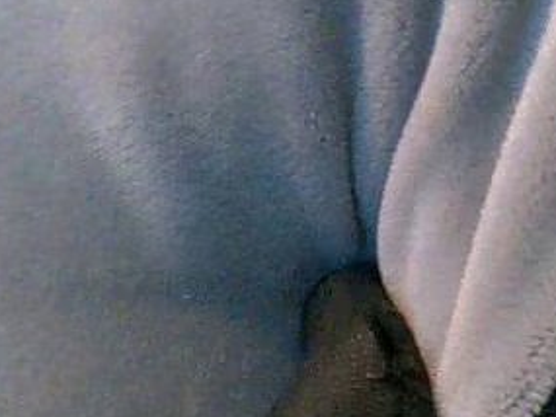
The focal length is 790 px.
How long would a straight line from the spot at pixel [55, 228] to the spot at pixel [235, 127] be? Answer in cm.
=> roughly 2.2 centimeters
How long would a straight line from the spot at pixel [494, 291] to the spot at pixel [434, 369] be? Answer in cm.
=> roughly 0.9 centimeters
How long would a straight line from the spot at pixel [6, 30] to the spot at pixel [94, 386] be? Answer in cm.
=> roughly 4.1 centimeters
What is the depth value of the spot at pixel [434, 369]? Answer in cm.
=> roughly 7.0 centimeters
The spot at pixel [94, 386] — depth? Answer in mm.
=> roughly 88 millimeters
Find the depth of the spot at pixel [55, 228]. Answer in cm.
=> roughly 8.9 centimeters
